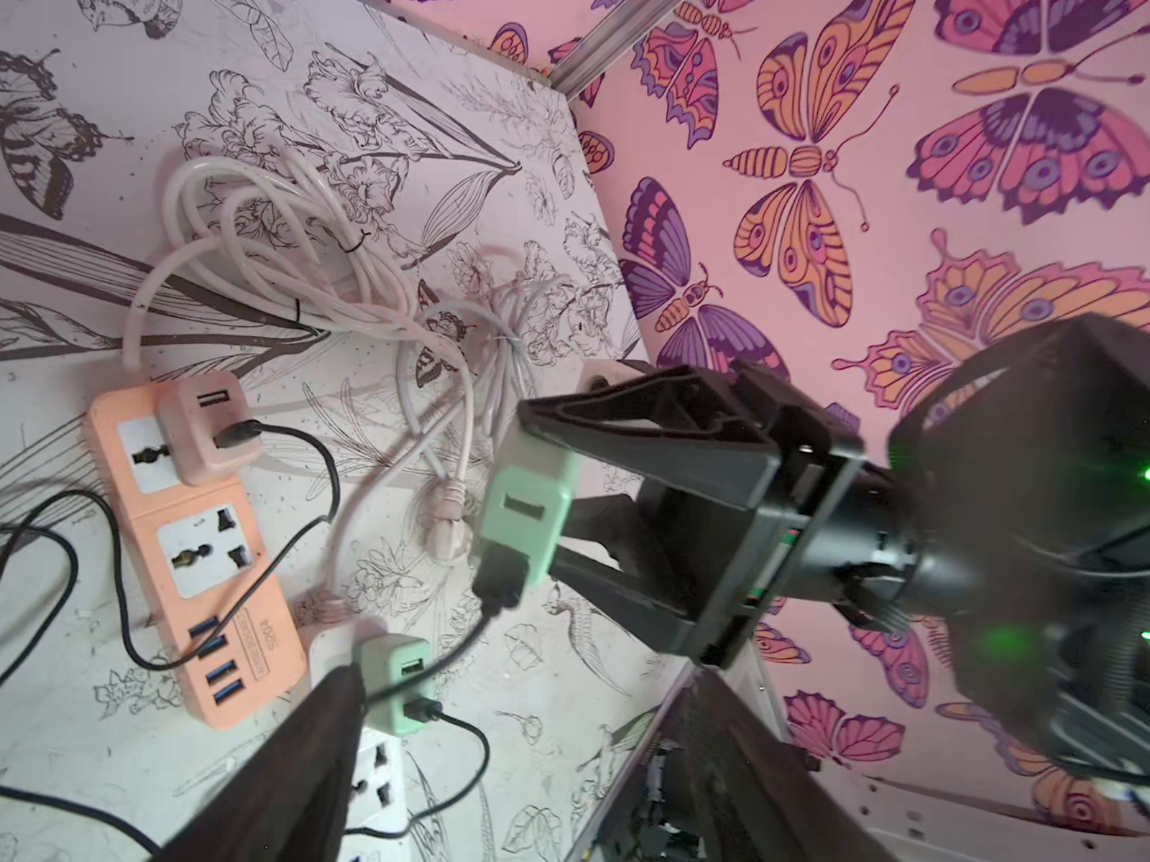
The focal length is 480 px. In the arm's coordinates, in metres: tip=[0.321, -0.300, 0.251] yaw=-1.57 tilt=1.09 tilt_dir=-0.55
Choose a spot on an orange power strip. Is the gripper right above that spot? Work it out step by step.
Orange power strip: pixel (198, 552)
Going straight down, the gripper lands at: (218, 660)
Error right in the image: about -0.019 m
Error up in the image: about 0.046 m
Image right, in the arm's axes = (cos(yaw), sin(yaw)) = (cos(-1.57), sin(-1.57)) = (0.001, -1.000)
Image up, in the arm's axes = (-sin(yaw), cos(yaw)) = (1.000, 0.001)
Move = error right * image right + error up * image up = -0.019 * (0.001, -1.000) + 0.046 * (1.000, 0.001) = (0.046, 0.019) m
Goal = tip + move = (0.321, -0.300) + (0.046, 0.019) = (0.367, -0.281) m
Length of the move = sqrt(0.046^2 + 0.019^2) = 0.050 m
Lined up (within 0.02 m)? 0.050 >= 0.02, so no
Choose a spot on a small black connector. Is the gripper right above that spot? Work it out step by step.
Small black connector: pixel (423, 710)
Going straight down, the gripper lands at: (218, 660)
Error right in the image: about 0.080 m
Error up in the image: about -0.022 m
Image right, in the arm's axes = (cos(yaw), sin(yaw)) = (cos(-1.57), sin(-1.57)) = (0.001, -1.000)
Image up, in the arm's axes = (-sin(yaw), cos(yaw)) = (1.000, 0.001)
Move = error right * image right + error up * image up = 0.080 * (0.001, -1.000) + (-0.022) * (1.000, 0.001) = (-0.022, -0.080) m
Goal = tip + move = (0.321, -0.300) + (-0.022, -0.080) = (0.299, -0.380) m
Length of the move = sqrt((-0.022)^2 + (-0.080)^2) = 0.083 m
Lined up (within 0.02 m)? 0.083 >= 0.02, so no
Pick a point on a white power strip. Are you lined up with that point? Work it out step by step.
White power strip: pixel (380, 764)
Going straight down, the gripper lands at: (218, 660)
Error right in the image: about 0.093 m
Error up in the image: about -0.054 m
Image right, in the arm's axes = (cos(yaw), sin(yaw)) = (cos(-1.57), sin(-1.57)) = (0.001, -1.000)
Image up, in the arm's axes = (-sin(yaw), cos(yaw)) = (1.000, 0.001)
Move = error right * image right + error up * image up = 0.093 * (0.001, -1.000) + (-0.054) * (1.000, 0.001) = (-0.054, -0.093) m
Goal = tip + move = (0.321, -0.300) + (-0.054, -0.093) = (0.267, -0.393) m
Length of the move = sqrt((-0.054)^2 + (-0.093)^2) = 0.108 m
Lined up (within 0.02 m)? 0.108 >= 0.02, so no
